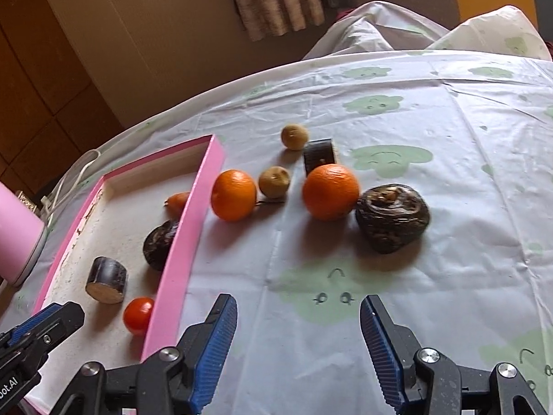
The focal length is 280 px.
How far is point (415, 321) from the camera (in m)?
0.134
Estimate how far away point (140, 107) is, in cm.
137.0
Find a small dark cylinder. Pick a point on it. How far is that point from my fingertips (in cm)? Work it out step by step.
Where the fingertips would meet: pixel (299, 303), depth ≈ 12.9 cm
Small dark cylinder: pixel (320, 154), depth ≈ 20.7 cm
Ahead = object depth − fingertip depth = 20.7 − 12.9 = 7.8 cm
Right of the fingertips ≈ 1.7 cm
Down from the fingertips ≈ -9.1 cm
Distance = √(ahead² + right² + down²) = √(7.8² + 1.7² + (-9.1)²) = 12.1 cm
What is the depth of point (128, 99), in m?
1.325
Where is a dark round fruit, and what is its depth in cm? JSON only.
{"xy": [391, 218], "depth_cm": 15.5}
